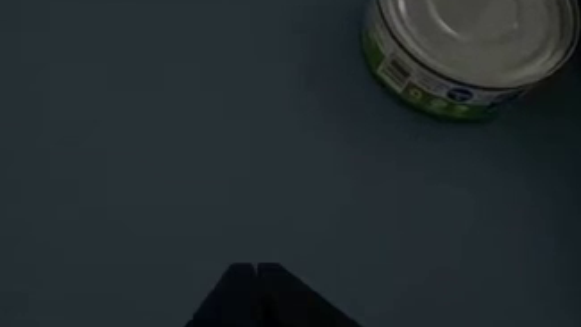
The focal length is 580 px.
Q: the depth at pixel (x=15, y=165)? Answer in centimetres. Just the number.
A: 23.5
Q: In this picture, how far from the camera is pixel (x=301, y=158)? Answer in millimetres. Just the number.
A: 259
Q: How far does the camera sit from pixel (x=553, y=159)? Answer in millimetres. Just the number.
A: 280
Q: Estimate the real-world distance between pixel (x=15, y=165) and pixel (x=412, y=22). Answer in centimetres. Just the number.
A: 17.8
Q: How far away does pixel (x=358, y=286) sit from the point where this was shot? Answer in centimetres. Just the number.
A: 24.0
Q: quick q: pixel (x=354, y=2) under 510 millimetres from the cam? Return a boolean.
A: true
